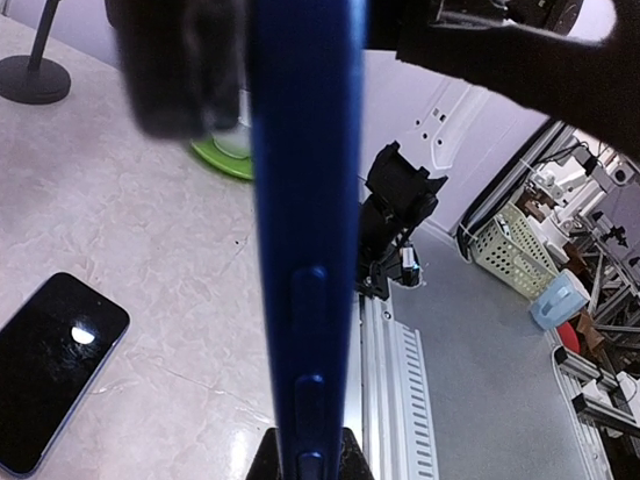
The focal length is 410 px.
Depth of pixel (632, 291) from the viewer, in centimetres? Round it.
About 284 centimetres
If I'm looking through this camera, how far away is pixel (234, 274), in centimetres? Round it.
About 39 centimetres
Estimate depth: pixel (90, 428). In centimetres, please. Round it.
About 21 centimetres
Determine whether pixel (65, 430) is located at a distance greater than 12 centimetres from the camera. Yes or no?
Yes
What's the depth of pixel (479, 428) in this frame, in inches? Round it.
About 16 inches
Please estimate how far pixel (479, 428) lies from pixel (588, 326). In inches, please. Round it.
About 116 inches
